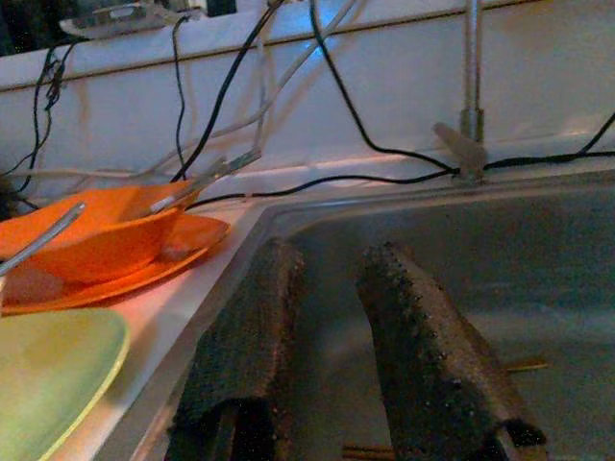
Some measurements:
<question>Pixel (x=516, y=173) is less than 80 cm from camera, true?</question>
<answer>Yes.</answer>
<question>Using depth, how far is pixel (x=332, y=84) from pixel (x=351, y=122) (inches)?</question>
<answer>Around 2.2 in, point to point.</answer>
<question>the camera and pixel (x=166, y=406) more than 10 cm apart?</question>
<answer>Yes.</answer>
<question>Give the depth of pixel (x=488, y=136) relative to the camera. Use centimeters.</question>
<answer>Looks like 52.2 cm.</answer>
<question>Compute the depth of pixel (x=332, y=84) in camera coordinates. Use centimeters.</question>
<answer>It's 49.4 cm away.</answer>
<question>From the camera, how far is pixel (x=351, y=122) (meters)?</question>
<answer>About 0.515 m.</answer>
